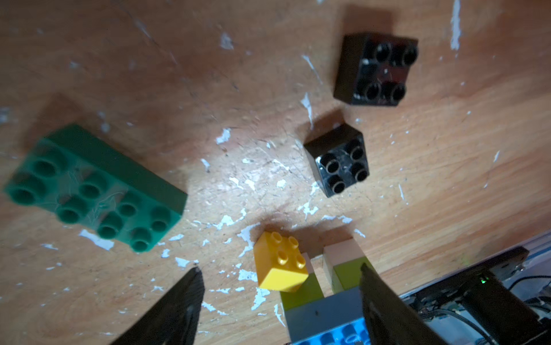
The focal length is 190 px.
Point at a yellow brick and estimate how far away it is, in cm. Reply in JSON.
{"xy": [282, 272], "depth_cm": 13.1}
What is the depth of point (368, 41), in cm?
9.4
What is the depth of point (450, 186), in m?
0.188
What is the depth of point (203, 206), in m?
0.130
